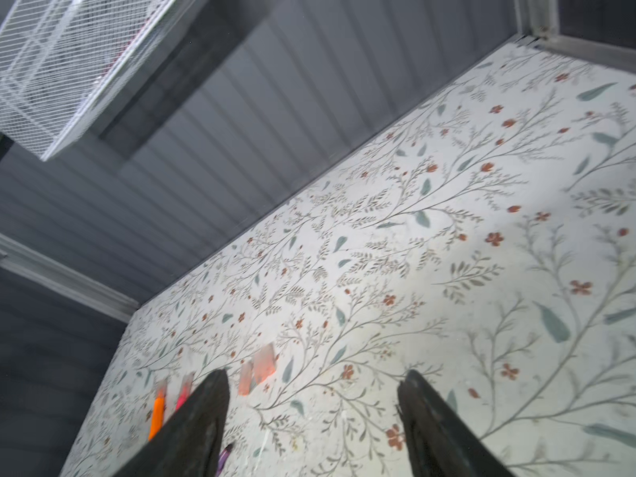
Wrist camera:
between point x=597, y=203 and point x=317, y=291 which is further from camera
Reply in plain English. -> Between point x=597, y=203 and point x=317, y=291, the object deeper in the scene is point x=317, y=291.
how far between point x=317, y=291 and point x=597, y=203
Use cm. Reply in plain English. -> Between point x=317, y=291 and point x=597, y=203, the distance is 31.9 centimetres.
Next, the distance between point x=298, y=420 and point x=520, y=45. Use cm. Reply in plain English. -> As the crow flies, point x=298, y=420 to point x=520, y=45 is 61.1 centimetres.
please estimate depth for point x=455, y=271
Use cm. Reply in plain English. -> Point x=455, y=271 lies at roughly 29.1 centimetres from the camera.
